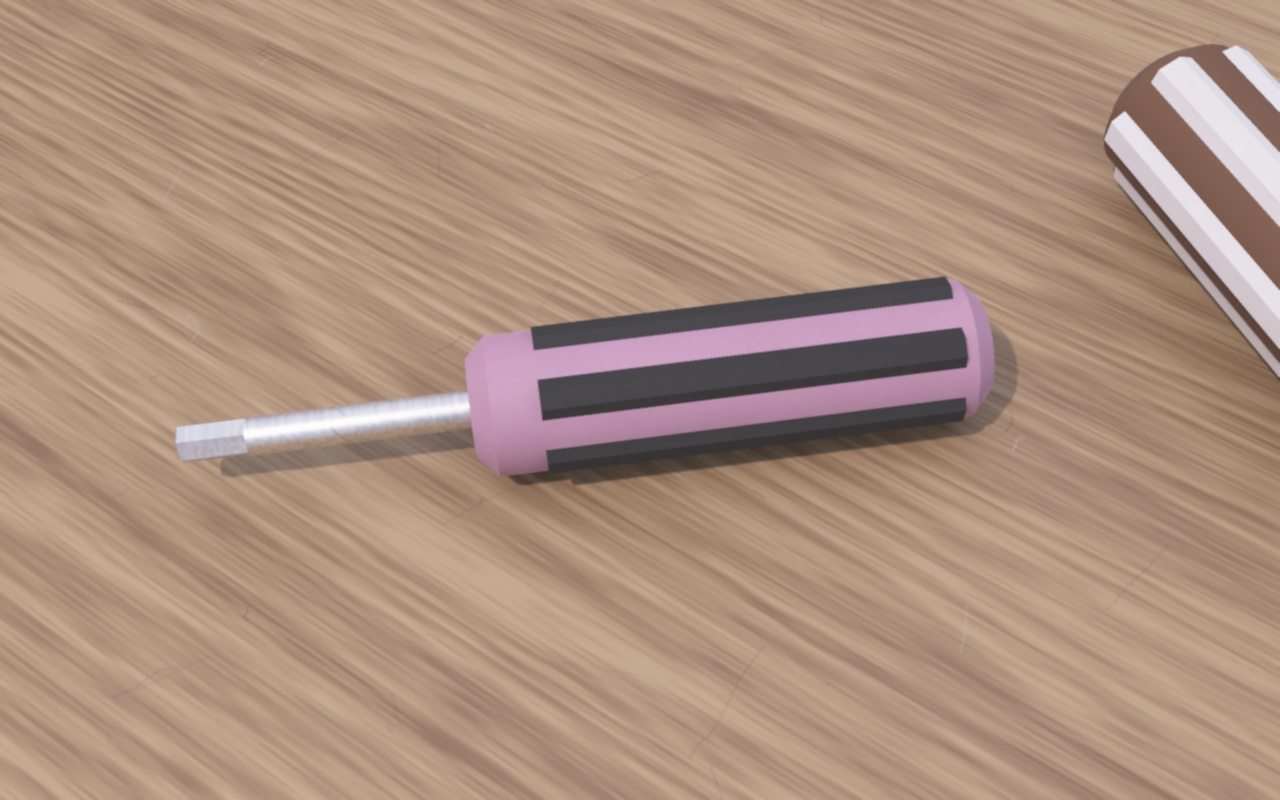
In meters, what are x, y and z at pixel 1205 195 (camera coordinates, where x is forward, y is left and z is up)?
(0.247, -0.086, 0.031)

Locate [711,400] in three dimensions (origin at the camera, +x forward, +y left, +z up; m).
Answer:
(0.229, -0.010, 0.000)

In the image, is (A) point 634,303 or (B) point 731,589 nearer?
(B) point 731,589

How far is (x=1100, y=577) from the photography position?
0.230m

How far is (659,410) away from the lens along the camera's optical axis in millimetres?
229

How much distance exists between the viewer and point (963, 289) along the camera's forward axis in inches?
9.25

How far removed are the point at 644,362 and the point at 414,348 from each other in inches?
1.86

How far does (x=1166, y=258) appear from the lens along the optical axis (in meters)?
0.266

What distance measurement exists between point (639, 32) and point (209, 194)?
85 millimetres

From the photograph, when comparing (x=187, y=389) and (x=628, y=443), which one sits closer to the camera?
(x=628, y=443)

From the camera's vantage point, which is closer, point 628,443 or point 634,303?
point 628,443

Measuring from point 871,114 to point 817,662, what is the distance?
11.0 cm

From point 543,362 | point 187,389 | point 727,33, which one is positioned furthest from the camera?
point 727,33

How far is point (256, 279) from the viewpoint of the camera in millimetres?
268

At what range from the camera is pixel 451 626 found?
0.227 meters

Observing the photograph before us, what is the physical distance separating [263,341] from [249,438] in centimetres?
3.2

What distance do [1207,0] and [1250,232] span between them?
0.083 m

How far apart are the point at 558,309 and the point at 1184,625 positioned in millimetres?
107

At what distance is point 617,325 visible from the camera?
9.10 inches

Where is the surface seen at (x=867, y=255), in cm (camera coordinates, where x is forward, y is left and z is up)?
(26.8, -3.8, 2.4)

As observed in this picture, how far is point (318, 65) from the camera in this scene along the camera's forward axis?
30.0cm

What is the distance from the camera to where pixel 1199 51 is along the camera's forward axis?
25.7 centimetres

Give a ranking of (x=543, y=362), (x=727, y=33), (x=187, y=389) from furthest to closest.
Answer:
(x=727, y=33), (x=187, y=389), (x=543, y=362)
